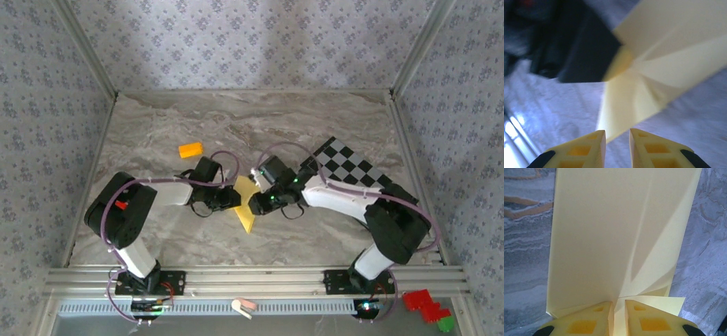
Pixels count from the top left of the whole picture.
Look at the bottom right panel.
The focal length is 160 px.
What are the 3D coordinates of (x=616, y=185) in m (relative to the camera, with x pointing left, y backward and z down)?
(0.000, -0.074, -0.030)

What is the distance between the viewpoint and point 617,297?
0.10m

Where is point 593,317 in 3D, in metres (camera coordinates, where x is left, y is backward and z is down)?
(0.010, -0.071, 0.028)

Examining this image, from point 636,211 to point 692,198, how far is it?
6.2cm

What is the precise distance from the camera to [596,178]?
0.07 metres

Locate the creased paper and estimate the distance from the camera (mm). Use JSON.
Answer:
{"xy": [616, 222], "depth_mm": 79}

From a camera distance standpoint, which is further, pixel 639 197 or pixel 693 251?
pixel 693 251

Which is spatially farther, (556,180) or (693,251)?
(693,251)

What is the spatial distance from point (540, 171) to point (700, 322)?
25.5 centimetres

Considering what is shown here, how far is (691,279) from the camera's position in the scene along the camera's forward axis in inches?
6.43

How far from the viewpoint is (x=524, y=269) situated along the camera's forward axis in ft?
0.19

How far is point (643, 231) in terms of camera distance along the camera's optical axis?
0.311 feet

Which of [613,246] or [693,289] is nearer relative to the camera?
[613,246]

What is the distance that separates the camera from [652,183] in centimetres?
8.8

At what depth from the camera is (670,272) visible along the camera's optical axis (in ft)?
0.42

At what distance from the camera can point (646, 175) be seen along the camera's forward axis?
0.08 m

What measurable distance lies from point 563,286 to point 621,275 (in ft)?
0.11
